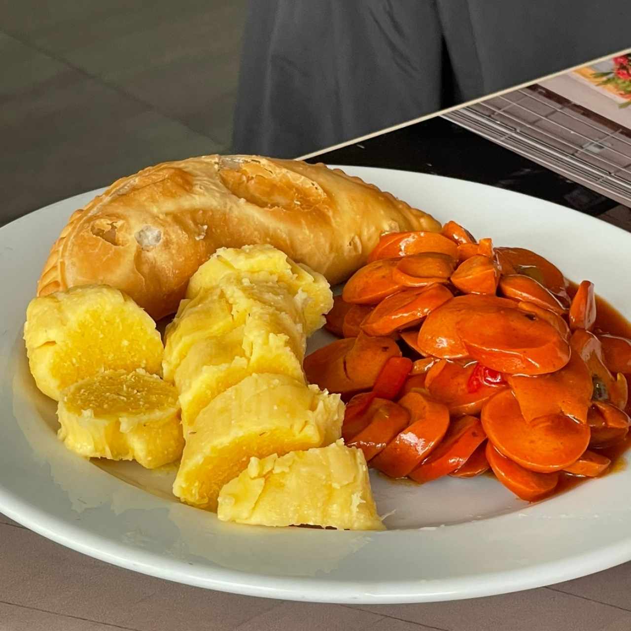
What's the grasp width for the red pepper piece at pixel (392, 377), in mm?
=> 10 mm
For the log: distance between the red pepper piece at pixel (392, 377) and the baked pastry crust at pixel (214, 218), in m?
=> 0.106 m
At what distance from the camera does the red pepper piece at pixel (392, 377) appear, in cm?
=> 55.8 cm
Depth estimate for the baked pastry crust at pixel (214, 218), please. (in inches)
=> 23.9 in
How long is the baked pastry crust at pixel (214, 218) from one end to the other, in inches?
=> 6.1 in
